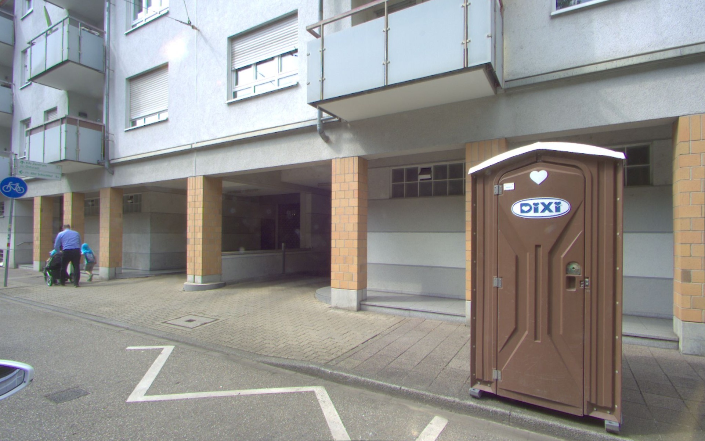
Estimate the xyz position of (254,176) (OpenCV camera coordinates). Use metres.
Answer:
(-2.89, -1.43, 10.54)

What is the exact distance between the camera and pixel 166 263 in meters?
13.0

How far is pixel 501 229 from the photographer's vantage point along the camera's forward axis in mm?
3159

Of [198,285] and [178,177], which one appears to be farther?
[178,177]

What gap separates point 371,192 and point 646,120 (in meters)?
4.86

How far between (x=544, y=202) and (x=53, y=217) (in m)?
17.6

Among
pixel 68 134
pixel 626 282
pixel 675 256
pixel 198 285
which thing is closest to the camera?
pixel 626 282

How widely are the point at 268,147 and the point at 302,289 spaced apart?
3.27m

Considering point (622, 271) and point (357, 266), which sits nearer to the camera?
point (622, 271)

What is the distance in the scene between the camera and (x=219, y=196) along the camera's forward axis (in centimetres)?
945

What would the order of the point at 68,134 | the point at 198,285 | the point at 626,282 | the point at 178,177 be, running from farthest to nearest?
the point at 68,134 > the point at 178,177 > the point at 198,285 > the point at 626,282

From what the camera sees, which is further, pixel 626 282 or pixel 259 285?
pixel 259 285

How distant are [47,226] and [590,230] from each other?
58.7 ft

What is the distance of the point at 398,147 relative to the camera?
6.34 meters

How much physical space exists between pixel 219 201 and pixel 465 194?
6178mm

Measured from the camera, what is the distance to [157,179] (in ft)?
33.0

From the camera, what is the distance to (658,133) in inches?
219

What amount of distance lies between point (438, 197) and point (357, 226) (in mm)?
1843

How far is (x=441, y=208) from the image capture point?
287 inches

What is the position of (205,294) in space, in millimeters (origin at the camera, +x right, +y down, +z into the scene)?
(-3465, 1510, 8479)

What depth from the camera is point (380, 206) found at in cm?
796

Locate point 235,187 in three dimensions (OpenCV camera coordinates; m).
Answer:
(-4.32, -1.38, 13.27)

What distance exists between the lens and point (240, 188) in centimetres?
1329
